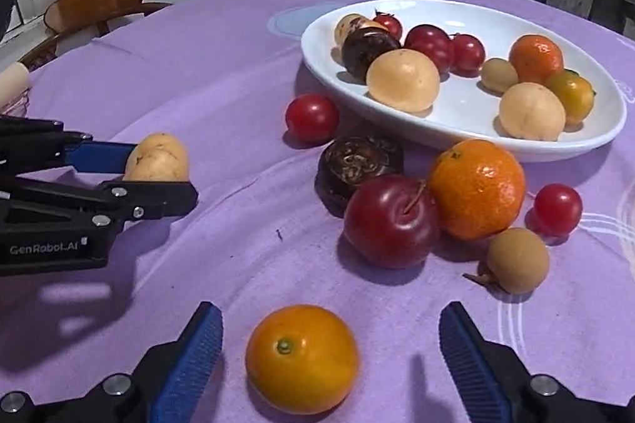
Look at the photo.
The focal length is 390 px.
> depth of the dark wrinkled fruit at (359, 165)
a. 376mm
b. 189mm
b.
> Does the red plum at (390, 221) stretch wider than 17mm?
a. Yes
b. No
a.
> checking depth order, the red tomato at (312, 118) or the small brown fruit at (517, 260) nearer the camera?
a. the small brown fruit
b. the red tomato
a.
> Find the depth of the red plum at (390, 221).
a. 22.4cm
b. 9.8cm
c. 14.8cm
c.
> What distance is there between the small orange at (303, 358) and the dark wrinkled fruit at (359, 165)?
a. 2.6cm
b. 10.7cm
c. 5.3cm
b.
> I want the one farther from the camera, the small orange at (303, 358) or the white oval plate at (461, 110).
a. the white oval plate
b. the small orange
a.
